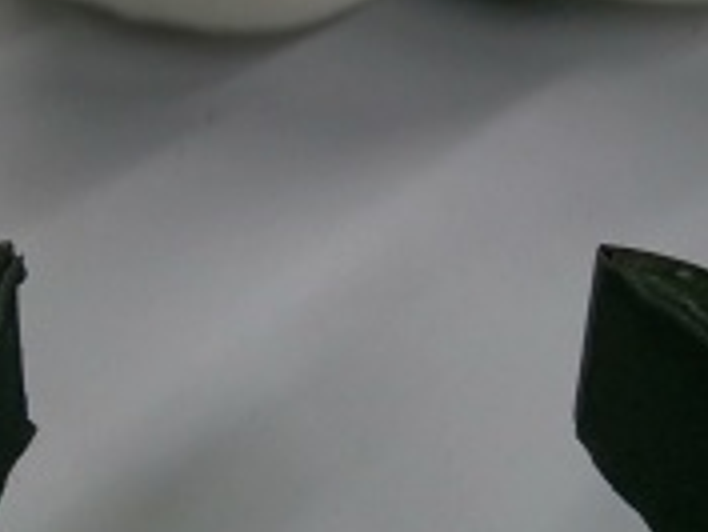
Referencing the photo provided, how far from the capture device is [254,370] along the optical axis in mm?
153

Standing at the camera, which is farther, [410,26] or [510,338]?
[410,26]

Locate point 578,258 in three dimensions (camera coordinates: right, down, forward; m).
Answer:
(0.043, -0.002, 0.177)

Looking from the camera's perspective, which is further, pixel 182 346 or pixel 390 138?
pixel 390 138

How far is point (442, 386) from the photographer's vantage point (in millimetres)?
158

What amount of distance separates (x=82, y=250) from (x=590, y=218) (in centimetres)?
10.1

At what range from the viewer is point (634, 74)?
0.207 meters

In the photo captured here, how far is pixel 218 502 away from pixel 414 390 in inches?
1.57

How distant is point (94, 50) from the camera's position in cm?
18.5

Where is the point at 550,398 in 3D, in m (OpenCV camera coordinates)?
(0.034, 0.023, 0.161)

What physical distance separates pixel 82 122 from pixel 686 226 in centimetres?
12.5

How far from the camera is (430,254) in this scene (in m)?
0.172

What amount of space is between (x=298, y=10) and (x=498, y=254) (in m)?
0.060

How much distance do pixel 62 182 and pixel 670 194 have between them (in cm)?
12.4

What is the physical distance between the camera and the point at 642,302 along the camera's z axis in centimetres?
9.1

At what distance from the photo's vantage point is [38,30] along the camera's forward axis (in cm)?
18.5

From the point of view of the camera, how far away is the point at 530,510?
0.150 m

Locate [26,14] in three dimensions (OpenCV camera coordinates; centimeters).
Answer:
(-7.4, -5.7, 18.7)

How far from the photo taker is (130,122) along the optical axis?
0.176 meters

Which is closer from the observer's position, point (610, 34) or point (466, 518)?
point (466, 518)

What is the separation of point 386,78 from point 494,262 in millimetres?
50

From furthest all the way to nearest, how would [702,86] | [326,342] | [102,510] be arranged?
1. [702,86]
2. [326,342]
3. [102,510]

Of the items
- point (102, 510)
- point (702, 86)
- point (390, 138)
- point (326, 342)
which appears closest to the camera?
point (102, 510)
